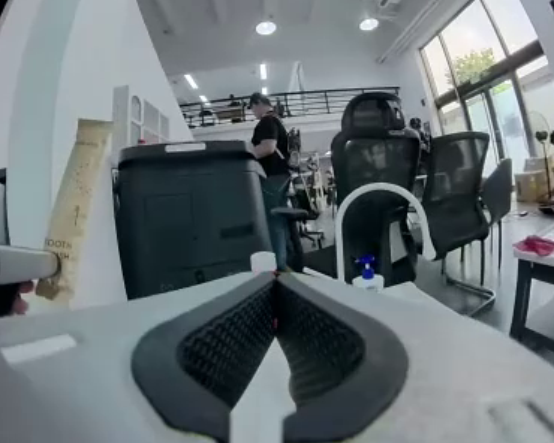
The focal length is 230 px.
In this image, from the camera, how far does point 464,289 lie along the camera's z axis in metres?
1.429

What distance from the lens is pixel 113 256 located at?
620 mm

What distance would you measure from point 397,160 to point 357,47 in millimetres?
6055

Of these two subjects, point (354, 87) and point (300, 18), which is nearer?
point (300, 18)

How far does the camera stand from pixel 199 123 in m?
5.378

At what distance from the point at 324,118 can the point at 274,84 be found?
5.532ft

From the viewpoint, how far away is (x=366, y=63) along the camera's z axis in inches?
190.92

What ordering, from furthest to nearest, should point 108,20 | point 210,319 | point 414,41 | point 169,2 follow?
1. point 414,41
2. point 169,2
3. point 108,20
4. point 210,319

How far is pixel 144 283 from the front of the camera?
2.358ft

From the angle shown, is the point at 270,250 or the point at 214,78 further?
the point at 214,78

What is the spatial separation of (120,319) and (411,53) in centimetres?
684.3

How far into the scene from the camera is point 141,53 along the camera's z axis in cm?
194.1

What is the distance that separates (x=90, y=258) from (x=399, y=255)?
1030 millimetres

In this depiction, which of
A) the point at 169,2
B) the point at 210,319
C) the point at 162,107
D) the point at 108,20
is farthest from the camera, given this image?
the point at 169,2

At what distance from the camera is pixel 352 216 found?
821 mm

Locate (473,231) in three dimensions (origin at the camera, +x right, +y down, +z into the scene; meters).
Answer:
(1.045, 0.106, 1.009)

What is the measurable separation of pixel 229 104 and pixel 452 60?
18.628 ft

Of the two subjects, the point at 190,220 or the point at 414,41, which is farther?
the point at 414,41

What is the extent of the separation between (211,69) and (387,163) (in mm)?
5744

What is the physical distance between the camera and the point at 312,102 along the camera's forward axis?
17.131 feet

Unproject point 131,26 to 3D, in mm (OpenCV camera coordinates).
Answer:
(-1719, -2112, 1691)

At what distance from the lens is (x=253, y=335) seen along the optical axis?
101 millimetres

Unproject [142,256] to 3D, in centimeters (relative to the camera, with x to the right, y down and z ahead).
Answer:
(-44.0, 13.2, 70.7)
